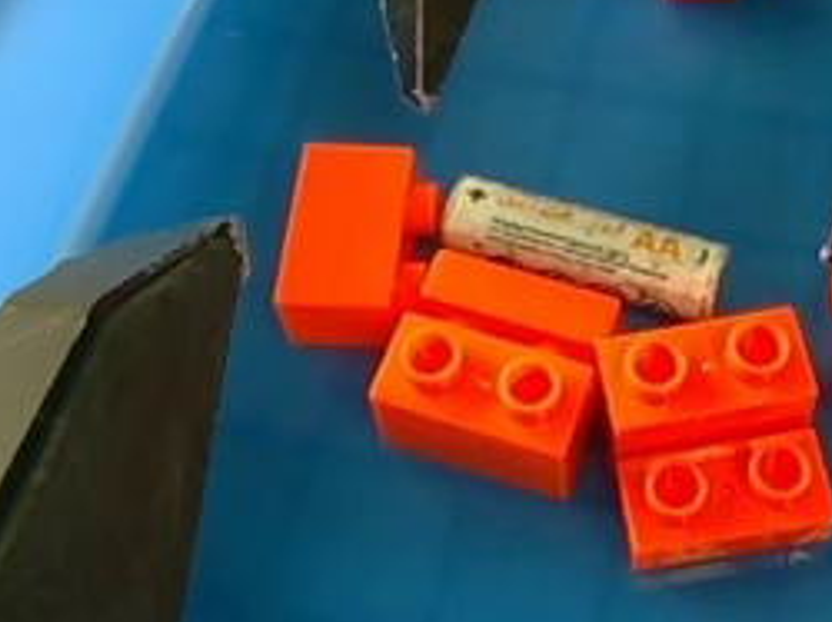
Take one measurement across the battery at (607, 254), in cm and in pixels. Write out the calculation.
Actual span: about 4.4 cm
Edge pixels: (448, 209), (717, 286)
Span in the image = sqrt((717 - 448)^2 + (286 - 209)^2) = 280 px
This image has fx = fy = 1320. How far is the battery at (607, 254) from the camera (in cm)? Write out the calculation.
Distance from the camera = focal length * actual span / span in the image = 1320 * 4.4 / 280 = 20.7 cm
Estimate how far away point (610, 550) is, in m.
0.19
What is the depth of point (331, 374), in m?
0.21
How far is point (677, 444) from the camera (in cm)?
18.8
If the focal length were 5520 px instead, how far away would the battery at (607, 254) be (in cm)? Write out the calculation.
Distance from the camera = focal length * actual span / span in the image = 5520 * 4.4 / 280 = 86.7 cm
